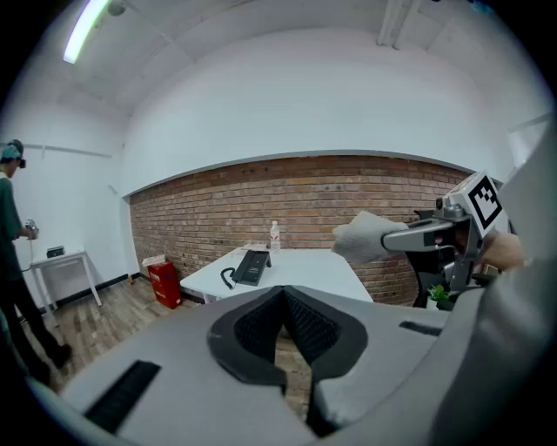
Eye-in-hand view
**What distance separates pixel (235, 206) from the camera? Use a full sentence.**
Measured from the camera, pixel (235, 206) is 106 centimetres away.

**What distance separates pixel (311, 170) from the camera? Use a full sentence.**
Measured from the camera, pixel (311, 170) is 92 centimetres away.

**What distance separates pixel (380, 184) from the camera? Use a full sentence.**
Measured from the camera, pixel (380, 184) is 82 centimetres away.

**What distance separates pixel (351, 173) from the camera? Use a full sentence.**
Measured from the camera, pixel (351, 173) is 86 centimetres away.

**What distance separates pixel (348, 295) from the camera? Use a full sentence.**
Measured from the camera, pixel (348, 295) is 41 centimetres away.

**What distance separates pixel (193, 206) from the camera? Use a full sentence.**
Measured from the camera, pixel (193, 206) is 116 centimetres away.

